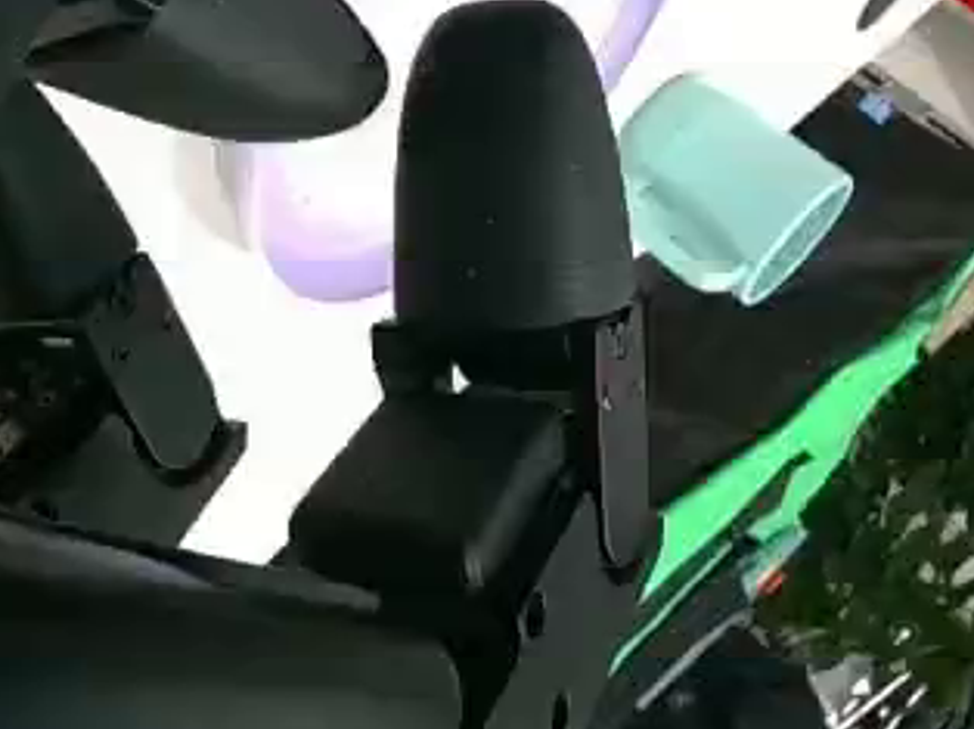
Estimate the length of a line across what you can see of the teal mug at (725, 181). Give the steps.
Actual size ≈ 8.2 cm
Endpoints: (667, 266), (765, 123)
Apparent size = √((765 − 667)² + (266 − 123)²) = 173 px
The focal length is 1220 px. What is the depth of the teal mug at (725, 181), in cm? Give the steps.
Distance = focal length × actual size / apparent size = 1220 × 8.2 / 173 = 57.8 cm
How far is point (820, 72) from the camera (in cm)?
76.1
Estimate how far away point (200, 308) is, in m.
0.414
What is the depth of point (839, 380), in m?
1.135
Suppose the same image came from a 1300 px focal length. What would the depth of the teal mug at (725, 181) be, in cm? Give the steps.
Distance = focal length × actual size / apparent size = 1300 × 8.2 / 173 = 61.6 cm
